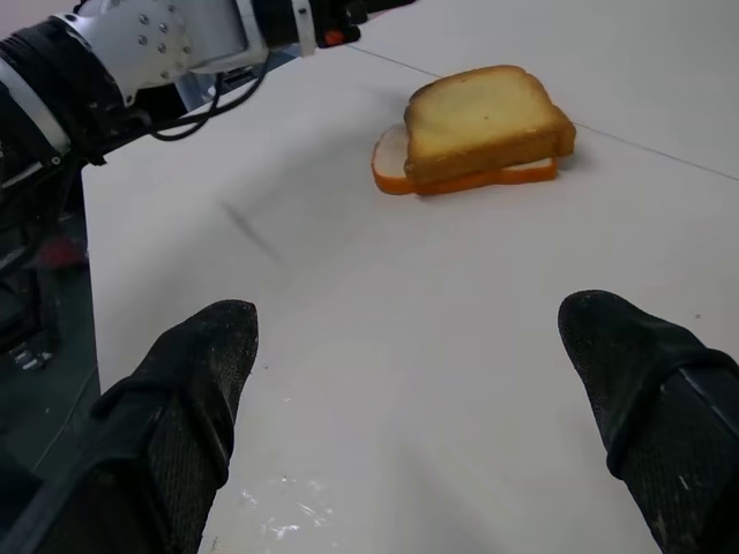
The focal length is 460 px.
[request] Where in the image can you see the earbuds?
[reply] earbuds not visible
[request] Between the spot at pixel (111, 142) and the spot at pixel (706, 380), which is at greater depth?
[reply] the spot at pixel (111, 142)
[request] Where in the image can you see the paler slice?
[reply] (393, 156)
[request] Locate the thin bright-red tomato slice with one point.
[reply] not found
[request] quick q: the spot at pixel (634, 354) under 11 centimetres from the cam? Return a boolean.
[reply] true
